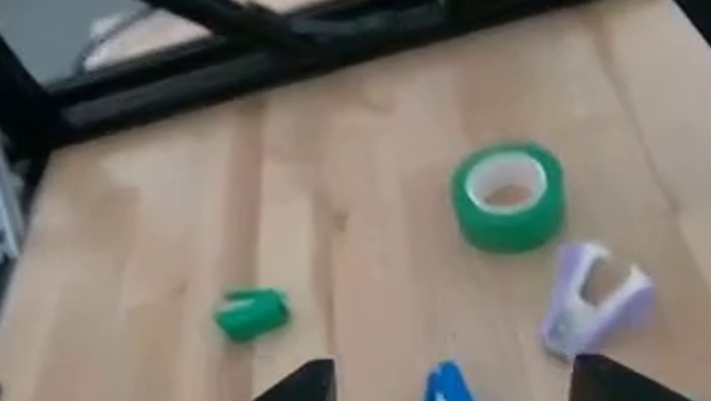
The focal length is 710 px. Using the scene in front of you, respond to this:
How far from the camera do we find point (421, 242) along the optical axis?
40.3 centimetres

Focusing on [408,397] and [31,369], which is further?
[31,369]

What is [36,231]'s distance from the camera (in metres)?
0.52

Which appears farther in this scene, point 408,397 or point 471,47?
point 471,47

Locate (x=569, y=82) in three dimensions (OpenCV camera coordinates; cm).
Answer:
(13.8, -7.5, 45.9)

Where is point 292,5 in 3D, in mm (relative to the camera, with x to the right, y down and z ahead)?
(-52, -161, 613)

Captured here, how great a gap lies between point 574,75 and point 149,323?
308 millimetres

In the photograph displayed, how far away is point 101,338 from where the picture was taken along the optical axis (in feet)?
1.39

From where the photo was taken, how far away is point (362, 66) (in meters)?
0.54

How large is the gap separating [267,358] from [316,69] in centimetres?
24.2

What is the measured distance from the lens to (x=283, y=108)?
52.8 centimetres

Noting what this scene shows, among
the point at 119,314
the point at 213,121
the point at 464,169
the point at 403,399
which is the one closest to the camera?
the point at 403,399

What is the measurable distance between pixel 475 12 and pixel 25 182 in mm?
364

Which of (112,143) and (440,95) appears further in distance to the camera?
(112,143)

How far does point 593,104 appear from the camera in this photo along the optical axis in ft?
1.44

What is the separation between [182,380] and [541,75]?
0.29 meters

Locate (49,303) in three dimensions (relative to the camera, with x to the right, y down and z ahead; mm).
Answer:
(-197, 67, 460)

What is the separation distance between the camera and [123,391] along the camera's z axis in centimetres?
39.3

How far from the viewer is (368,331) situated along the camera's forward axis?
0.37 meters

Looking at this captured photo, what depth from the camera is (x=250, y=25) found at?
512mm

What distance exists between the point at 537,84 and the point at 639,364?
21.4 centimetres

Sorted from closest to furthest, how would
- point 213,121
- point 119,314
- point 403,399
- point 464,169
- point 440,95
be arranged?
point 403,399 → point 464,169 → point 119,314 → point 440,95 → point 213,121

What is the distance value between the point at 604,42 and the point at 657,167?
0.12 m
